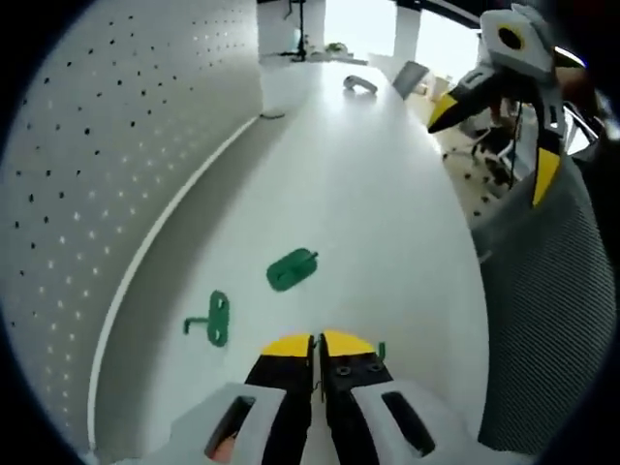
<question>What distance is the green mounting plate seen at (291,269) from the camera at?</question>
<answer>Roughly 16.8 cm.</answer>
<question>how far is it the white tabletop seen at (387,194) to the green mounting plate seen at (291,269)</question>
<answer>~15.4 cm</answer>
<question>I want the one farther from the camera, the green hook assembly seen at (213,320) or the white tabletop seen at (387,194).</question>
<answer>I'd go with the white tabletop.</answer>
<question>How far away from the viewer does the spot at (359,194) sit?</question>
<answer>23.8 cm or so.</answer>
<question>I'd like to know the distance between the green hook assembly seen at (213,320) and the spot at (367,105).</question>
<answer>It comes to 58.1 cm.</answer>
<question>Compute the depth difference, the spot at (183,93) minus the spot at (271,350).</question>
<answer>9.0 cm.</answer>
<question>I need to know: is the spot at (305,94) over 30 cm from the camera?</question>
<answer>Yes.</answer>
